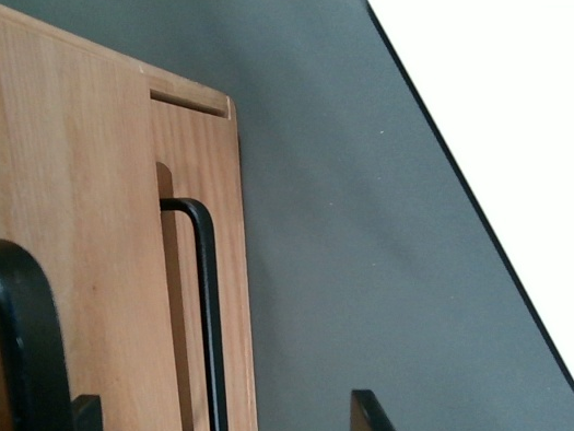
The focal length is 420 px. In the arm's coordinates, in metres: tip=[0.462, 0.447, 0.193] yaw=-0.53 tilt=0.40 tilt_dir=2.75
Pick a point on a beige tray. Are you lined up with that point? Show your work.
Beige tray: at (506, 121)
Spot straight below the gripper: (338, 271)
Gap right in the image: about 0.114 m
Gap up in the image: about 0.113 m
Image right, in the arm's axes = (cos(yaw), sin(yaw)) = (cos(-0.53), sin(-0.53)) = (0.863, -0.506)
Image up, in the arm's axes = (-sin(yaw), cos(yaw)) = (0.506, 0.863)
Move = gap right * image right + gap up * image up = 0.114 * (0.863, -0.506) + 0.113 * (0.506, 0.863) = (0.156, 0.040) m
Goal = tip + move = (0.462, 0.447) + (0.156, 0.040) = (0.618, 0.487) m
Distance to move = sqrt(0.156^2 + 0.040^2) = 0.161 m
Lined up (within 0.02 m)? 0.161 >= 0.02, so no
